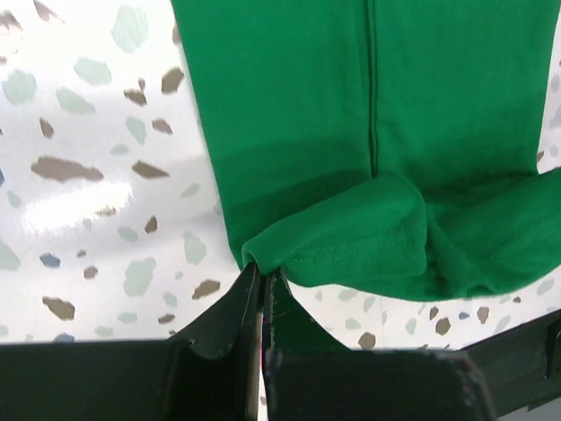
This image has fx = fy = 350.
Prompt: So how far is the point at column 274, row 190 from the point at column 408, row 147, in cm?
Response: about 8.9 centimetres

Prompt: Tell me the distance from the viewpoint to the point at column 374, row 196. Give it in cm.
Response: about 15.2 centimetres

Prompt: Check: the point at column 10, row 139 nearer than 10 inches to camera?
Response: yes

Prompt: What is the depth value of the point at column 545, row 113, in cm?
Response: about 23.8 centimetres

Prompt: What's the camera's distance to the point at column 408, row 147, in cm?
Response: about 21.6 centimetres

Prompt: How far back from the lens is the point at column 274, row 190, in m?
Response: about 0.202 metres

